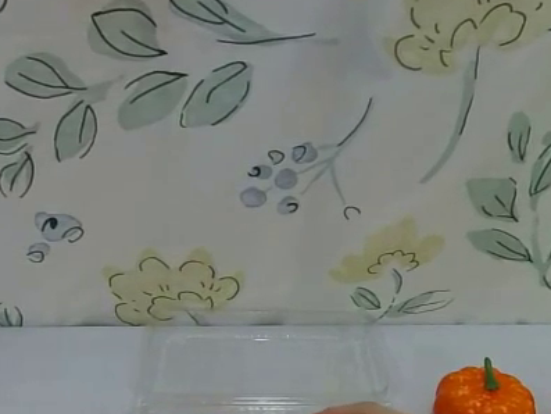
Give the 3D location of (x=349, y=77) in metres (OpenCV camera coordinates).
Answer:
(0.059, -0.112, 0.536)

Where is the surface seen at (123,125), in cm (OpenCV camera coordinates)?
(-12.6, -7.3, 55.8)

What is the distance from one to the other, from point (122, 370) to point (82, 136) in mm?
239

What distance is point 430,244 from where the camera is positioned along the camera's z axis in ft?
2.060

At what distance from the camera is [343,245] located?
0.620 metres

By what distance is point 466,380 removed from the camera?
20.88 inches

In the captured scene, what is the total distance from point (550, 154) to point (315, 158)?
21.2cm

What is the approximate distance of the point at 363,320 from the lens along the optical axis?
0.671 metres

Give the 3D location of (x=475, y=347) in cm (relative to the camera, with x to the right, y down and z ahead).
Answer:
(20.8, 16.1, 65.6)

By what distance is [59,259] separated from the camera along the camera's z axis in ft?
2.042

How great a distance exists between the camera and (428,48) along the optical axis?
526mm

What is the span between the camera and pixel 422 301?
665 mm

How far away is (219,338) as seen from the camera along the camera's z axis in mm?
652

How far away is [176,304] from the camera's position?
25.84 inches
